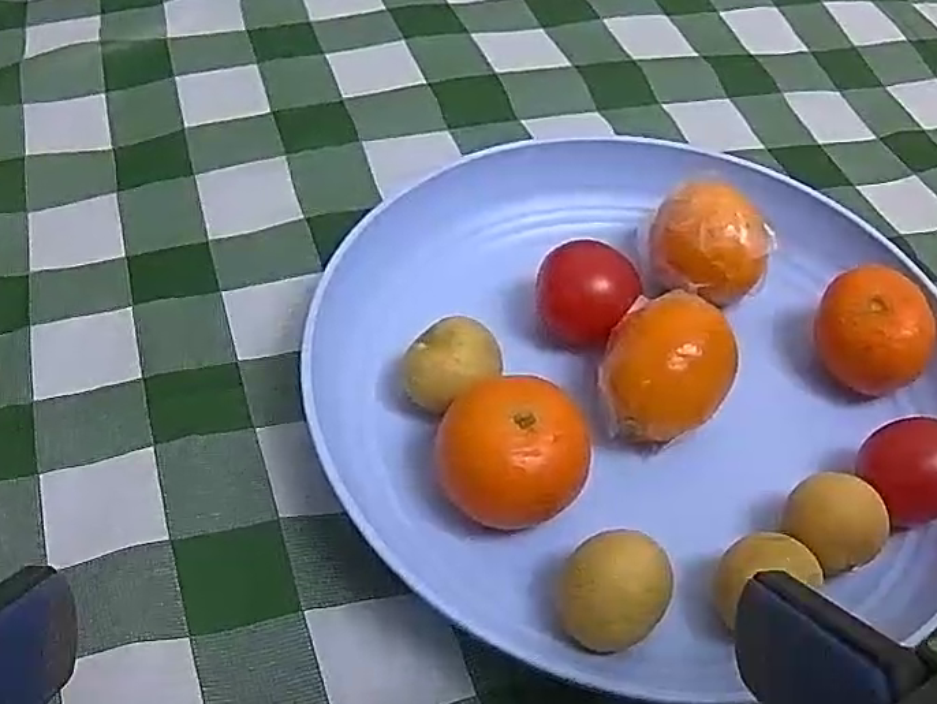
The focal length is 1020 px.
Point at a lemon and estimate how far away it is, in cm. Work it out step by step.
Position in the image: (618, 577)
Edges: (567, 562), (660, 618)
Size in the image = √((660 − 567)² + (618 − 562)²) = 109 px
Actual size ≈ 2.5 cm
Depth = focal length × actual size / size in the image = 1020 × 2.5 / 109 = 23.4 cm
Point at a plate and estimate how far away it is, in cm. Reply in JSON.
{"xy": [458, 244], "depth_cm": 31.5}
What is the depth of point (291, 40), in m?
0.40
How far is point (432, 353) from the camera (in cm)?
26.5
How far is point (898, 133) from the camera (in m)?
0.40
